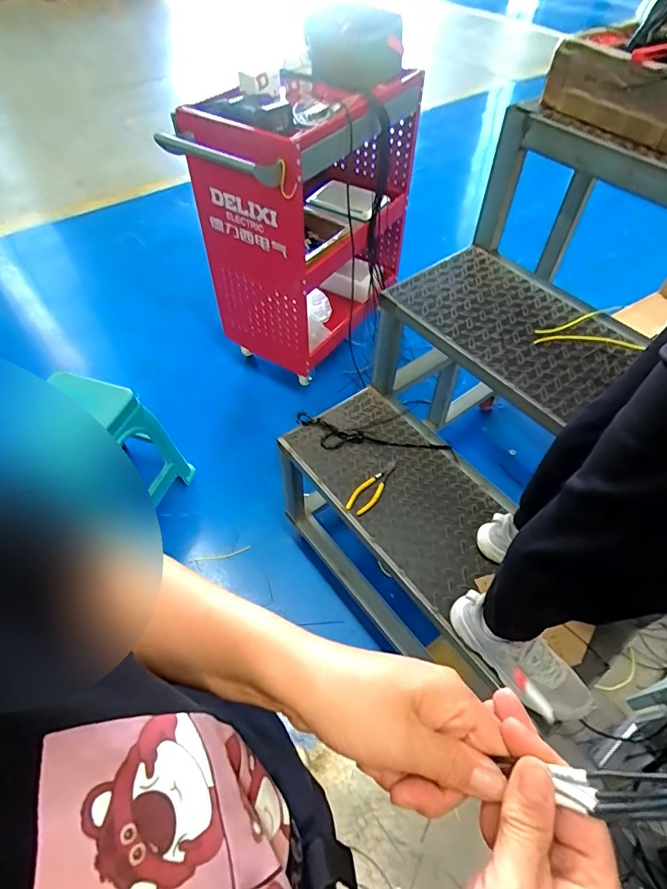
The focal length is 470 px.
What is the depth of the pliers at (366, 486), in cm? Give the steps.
Opposite edges: (395, 463), (347, 511)
Real size across the line of sight: about 15.4 cm
Size in pixels = sqrt((395 - 347)^2 + (511 - 463)^2) = 68 px
Distance = focal length * real size / size in pixels = 470 * 15.4 / 68 = 106.4 cm
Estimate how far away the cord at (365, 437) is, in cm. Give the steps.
Opposite edges: (296, 416), (449, 450)
Real size across the line of sight: about 37.6 cm
Size in pixels = sqrt((449 - 296)^2 + (450 - 416)^2) = 157 px
Distance = focal length * real size / size in pixels = 470 * 37.6 / 157 = 112.6 cm
